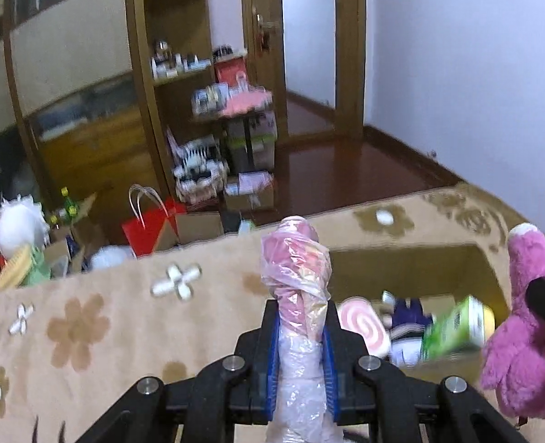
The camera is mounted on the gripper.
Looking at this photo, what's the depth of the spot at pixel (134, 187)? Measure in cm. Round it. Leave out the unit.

128

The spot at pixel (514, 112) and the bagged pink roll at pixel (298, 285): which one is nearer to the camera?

bagged pink roll at pixel (298, 285)

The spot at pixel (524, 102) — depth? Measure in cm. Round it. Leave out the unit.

81

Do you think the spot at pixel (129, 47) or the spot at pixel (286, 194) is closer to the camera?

spot at pixel (129, 47)

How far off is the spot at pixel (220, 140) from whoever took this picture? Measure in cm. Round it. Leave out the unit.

157

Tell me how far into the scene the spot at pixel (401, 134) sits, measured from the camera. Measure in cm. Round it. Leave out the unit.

181

